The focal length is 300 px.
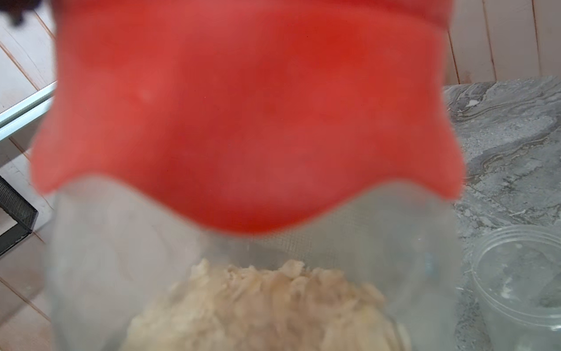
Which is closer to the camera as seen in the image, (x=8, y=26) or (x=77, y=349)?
(x=77, y=349)

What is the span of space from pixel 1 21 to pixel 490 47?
0.85 metres

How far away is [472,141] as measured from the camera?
48.8cm

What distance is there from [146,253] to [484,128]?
57.0 centimetres

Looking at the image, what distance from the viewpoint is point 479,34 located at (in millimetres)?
593

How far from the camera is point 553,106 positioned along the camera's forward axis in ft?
1.51

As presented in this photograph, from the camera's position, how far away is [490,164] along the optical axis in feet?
1.43

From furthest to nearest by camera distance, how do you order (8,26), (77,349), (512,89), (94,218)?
(512,89) → (8,26) → (94,218) → (77,349)

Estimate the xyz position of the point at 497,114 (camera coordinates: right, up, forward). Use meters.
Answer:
(0.356, 0.096, 0.507)

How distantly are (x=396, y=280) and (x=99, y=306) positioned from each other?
0.06m

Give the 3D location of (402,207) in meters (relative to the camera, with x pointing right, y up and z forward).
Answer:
(0.032, -0.008, 0.082)

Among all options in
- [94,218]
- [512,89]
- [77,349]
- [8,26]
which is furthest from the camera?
[512,89]

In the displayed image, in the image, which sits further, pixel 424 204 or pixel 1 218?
pixel 1 218

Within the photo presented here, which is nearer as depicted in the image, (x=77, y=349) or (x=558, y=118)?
(x=77, y=349)

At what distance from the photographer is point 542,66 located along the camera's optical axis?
56.3 centimetres

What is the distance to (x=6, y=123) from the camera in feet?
1.30

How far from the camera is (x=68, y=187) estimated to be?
0.07 metres

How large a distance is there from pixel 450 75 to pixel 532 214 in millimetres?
415

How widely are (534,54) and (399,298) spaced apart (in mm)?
699

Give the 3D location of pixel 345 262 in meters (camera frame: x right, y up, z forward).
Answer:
(0.013, -0.017, 0.063)

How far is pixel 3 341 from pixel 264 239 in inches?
24.62

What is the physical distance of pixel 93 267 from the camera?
0.221 ft

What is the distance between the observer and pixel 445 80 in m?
0.68
